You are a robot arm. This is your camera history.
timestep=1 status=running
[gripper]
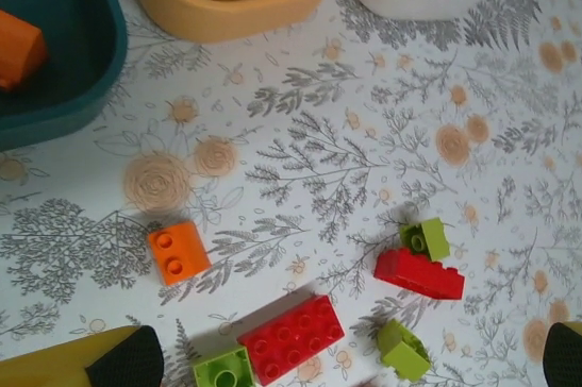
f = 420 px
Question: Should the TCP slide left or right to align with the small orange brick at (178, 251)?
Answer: left

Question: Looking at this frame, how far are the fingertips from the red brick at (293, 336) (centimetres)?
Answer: 19 centimetres

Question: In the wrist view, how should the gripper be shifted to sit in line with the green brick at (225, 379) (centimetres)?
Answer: 7 centimetres to the left, then 13 centimetres down

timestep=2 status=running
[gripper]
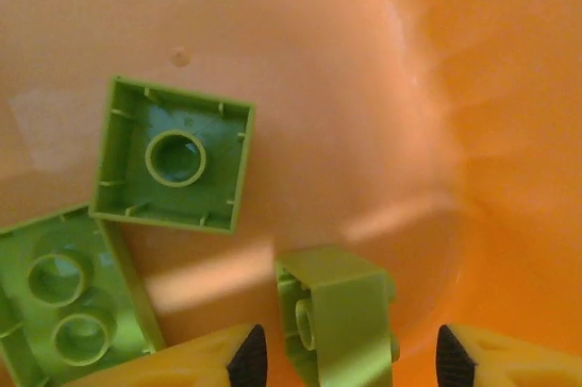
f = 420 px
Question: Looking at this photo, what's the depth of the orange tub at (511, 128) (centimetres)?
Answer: 11 centimetres

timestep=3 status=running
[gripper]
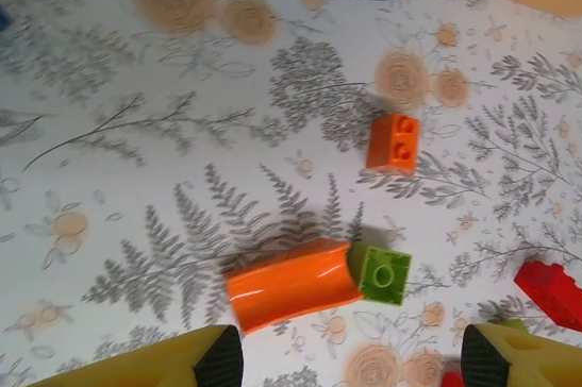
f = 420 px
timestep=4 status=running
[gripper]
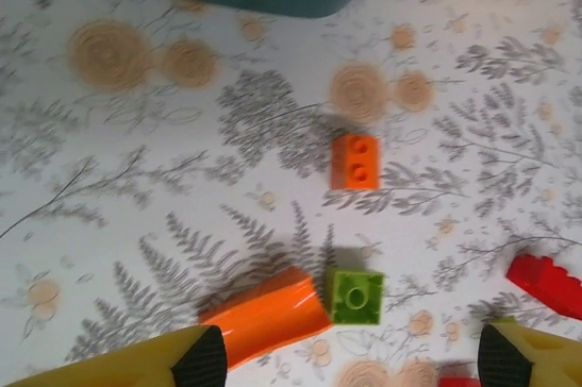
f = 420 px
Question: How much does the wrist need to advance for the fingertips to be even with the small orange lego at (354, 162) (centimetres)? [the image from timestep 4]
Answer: 16 centimetres

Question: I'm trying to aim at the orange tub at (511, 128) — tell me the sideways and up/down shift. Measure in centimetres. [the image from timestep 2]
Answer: 4 centimetres to the right, then 4 centimetres up

